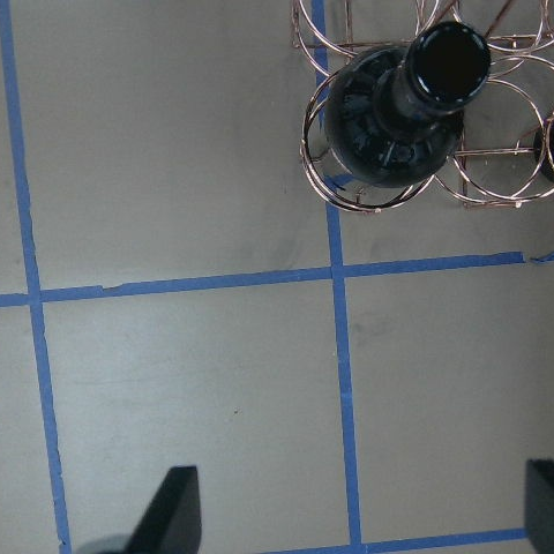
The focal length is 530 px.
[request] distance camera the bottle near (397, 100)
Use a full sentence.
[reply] The bottle near (397, 100) lies at roughly 20.8 centimetres from the camera.
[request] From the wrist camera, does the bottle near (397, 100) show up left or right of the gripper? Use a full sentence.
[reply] Aligning the TCP with the bottle near (397, 100) requires a shift to the right.
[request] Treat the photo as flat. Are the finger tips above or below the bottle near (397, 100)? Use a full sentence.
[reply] The finger tips appear below the bottle near (397, 100) in the photo.
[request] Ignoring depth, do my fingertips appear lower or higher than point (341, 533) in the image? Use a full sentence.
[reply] The fingertips are higher in the image.
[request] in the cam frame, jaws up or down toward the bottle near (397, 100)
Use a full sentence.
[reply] For the fingers to point right at the bottle near (397, 100), the wrist-cam view says move up.
